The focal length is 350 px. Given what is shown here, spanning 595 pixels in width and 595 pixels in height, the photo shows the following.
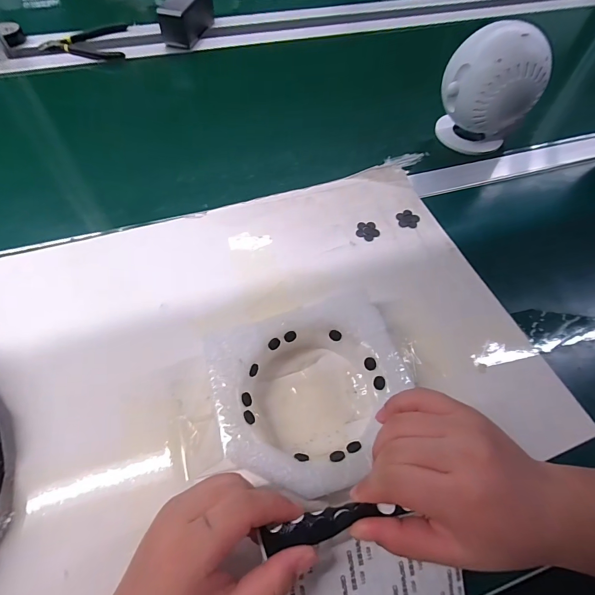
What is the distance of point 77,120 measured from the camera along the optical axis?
2.375 feet

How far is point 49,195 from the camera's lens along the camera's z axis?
0.81 meters

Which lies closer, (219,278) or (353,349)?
(353,349)

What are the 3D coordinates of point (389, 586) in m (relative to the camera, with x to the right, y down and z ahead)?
(0.056, 0.175, 0.210)

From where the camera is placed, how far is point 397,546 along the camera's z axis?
0.603 ft

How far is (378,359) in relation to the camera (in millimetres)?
274

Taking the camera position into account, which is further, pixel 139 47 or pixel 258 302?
pixel 139 47

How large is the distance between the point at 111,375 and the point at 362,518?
0.743ft

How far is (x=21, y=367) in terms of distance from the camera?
0.960 ft

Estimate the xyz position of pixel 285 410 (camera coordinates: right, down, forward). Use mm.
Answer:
(-10, 92, 284)

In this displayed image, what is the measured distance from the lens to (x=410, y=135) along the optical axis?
510mm

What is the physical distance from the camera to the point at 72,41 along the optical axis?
1.994 feet

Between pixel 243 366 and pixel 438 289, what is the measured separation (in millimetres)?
216

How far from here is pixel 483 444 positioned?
0.18 meters

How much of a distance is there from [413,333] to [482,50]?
351 millimetres

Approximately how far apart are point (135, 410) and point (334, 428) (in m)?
0.16

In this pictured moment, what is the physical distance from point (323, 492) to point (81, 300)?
277 millimetres

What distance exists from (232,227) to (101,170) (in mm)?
616

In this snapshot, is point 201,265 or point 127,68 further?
point 127,68

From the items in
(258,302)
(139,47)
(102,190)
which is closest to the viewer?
(258,302)

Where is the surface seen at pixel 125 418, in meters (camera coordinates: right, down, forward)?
(-0.136, 0.096, 0.276)

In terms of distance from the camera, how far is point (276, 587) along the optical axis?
0.17 metres

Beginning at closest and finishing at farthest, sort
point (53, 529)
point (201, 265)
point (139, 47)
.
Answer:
point (53, 529) → point (201, 265) → point (139, 47)
